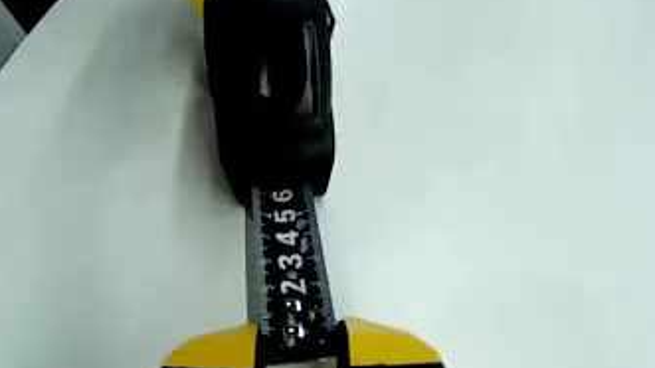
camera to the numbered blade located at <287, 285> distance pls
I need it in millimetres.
That's 127 millimetres.
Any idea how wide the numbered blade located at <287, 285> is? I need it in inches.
roughly 1.0 inches
